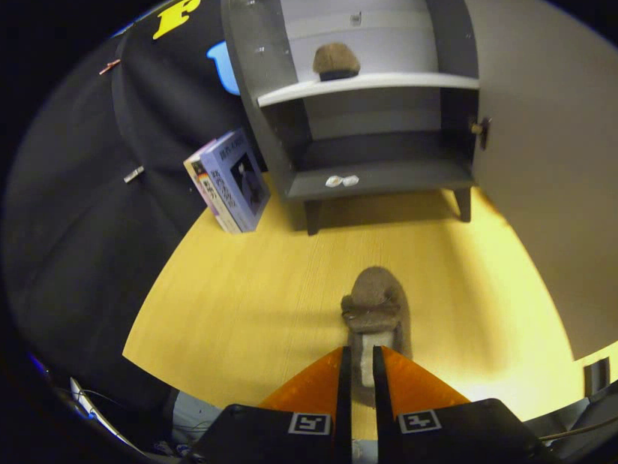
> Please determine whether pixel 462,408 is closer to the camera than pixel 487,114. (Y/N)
Y
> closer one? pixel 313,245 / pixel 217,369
Pixel 217,369
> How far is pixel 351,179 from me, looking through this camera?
0.425 meters
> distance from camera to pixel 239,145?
0.555 meters
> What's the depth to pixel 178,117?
0.713 meters
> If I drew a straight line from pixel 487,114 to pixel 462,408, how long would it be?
0.374 meters
